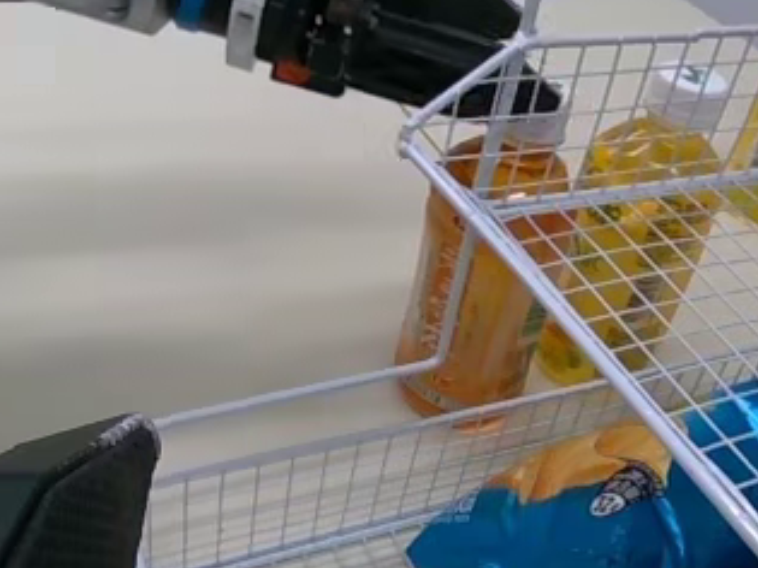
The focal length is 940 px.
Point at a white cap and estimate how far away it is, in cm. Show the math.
Location: (687, 95)
Edge pixels: (648, 84), (725, 104)
Size in the image = sqrt((725 - 648)^2 + (104 - 84)^2) = 80 px
True size: about 3.0 cm
Distance from the camera = focal length * true size / size in the image = 940 * 3.0 / 80 = 35.2 cm
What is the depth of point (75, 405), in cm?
38.2
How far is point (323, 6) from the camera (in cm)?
31.1
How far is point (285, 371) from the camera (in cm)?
41.4
